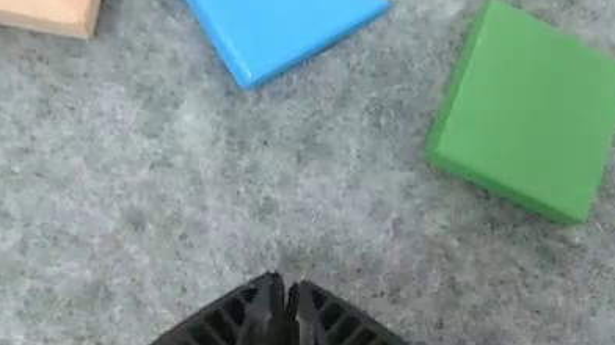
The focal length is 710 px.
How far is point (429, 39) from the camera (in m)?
0.15
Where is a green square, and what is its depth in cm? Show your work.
Position in the image: (532, 108)
Edge pixels: (450, 80), (613, 143)
Span in pixels = sqrt((613 - 450)^2 + (143 - 80)^2) = 175 px
Physical span ≈ 3.6 cm
Depth = focal length * physical span / span in pixels = 710 * 3.6 / 175 = 14.6 cm
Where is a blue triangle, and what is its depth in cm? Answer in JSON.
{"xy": [262, 13], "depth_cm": 13.6}
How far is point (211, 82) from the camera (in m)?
0.14
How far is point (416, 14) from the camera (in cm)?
15.1
